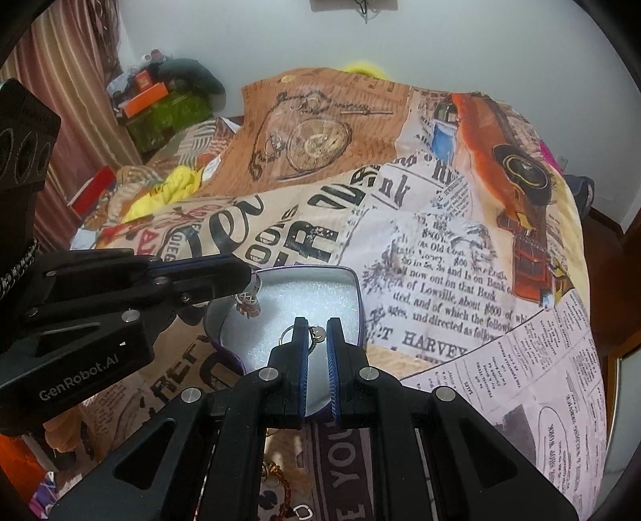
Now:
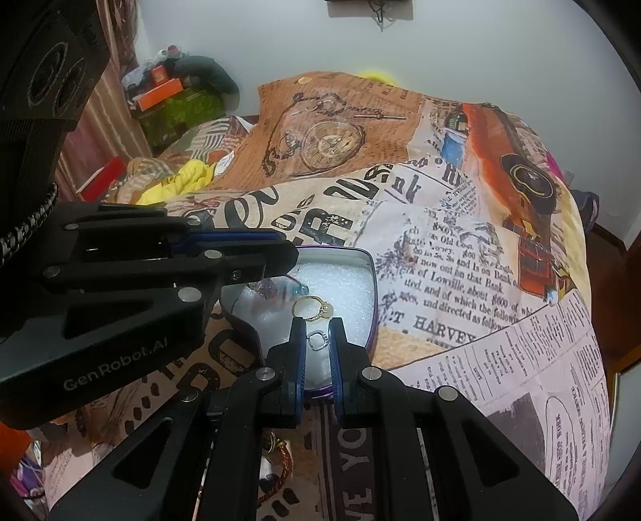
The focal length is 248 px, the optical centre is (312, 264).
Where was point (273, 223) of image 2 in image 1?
[257, 237]
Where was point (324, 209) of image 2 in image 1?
[308, 221]
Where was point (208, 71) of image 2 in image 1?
[192, 73]
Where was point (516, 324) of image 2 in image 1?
[510, 332]
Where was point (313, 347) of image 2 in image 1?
hidden
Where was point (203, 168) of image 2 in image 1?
[190, 175]
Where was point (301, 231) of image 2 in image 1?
[285, 245]
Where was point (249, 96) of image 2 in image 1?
[235, 96]
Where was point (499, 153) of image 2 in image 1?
[491, 143]
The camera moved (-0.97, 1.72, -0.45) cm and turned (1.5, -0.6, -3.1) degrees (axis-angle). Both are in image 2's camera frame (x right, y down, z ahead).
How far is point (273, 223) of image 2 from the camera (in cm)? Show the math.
Match in image 1: (257, 237)
Lens distortion: small
Without the rotation = (257, 237) rotated by (-1.5, 0.6, 3.1) degrees = (261, 241)
Disparity in y = 241 − 223 = 18 px
Pixels from centre = 241 − 264 = -23 px
Depth = (focal length × move down − pixels from centre × move ahead) ÷ disparity = (248 × 1.72 − (-23) × (-0.45)) ÷ 18 = (426.56 − 10.35) ÷ 18 = 416.21 ÷ 18 = 23.1 cm
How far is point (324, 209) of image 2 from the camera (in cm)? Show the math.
Match in image 1: (308, 221)
Lens distortion: small
Without the rotation = (308, 221) rotated by (-1.5, 0.6, 3.1) degrees = (313, 228)
Disparity in y = 228 − 209 = 19 px
Pixels from centre = 228 − 264 = -36 px
Depth = (focal length × move down − pixels from centre × move ahead) ÷ disparity = (248 × 1.72 − (-36) × (-0.45)) ÷ 19 = (426.56 − 16.2) ÷ 19 = 410.36 ÷ 19 = 21.6 cm
